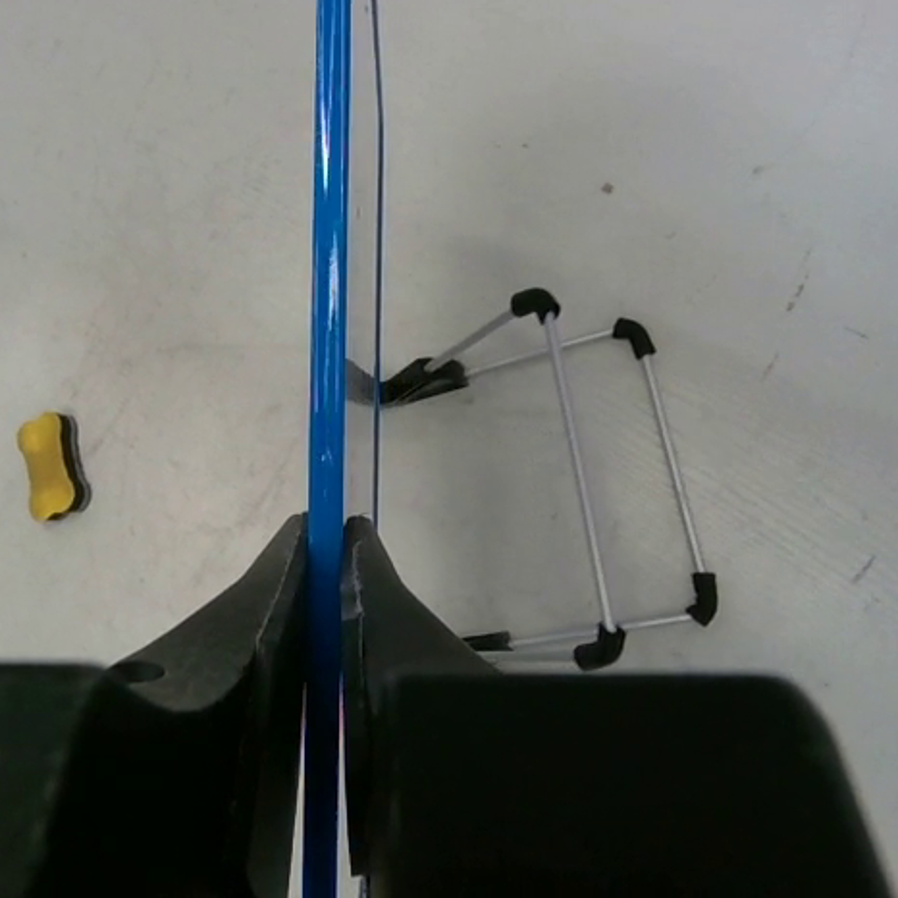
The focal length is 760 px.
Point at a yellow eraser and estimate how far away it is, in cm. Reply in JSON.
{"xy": [60, 492], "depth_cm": 50.5}
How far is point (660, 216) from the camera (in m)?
0.400
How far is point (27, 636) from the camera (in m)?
0.523
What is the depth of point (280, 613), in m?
0.095
